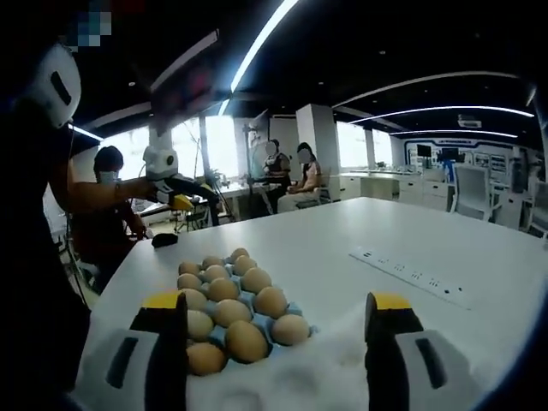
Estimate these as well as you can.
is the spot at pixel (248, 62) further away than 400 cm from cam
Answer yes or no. No.
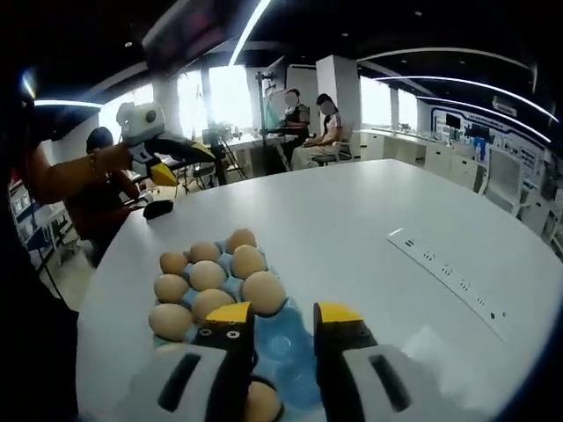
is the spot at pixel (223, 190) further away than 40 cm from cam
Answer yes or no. Yes.
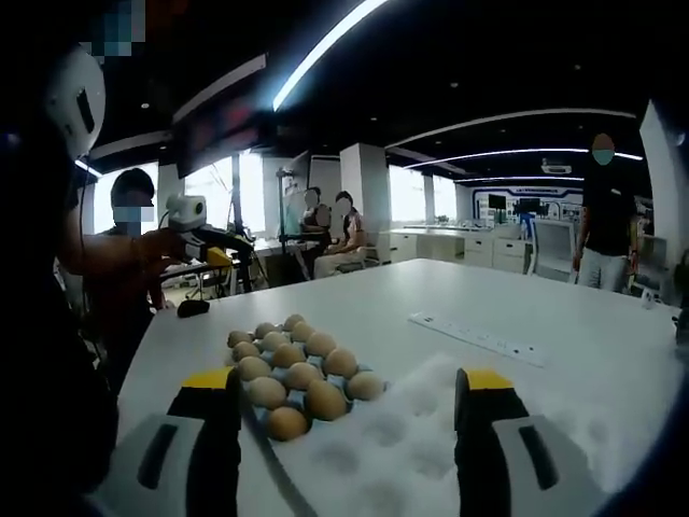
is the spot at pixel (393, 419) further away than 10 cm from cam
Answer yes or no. Yes.
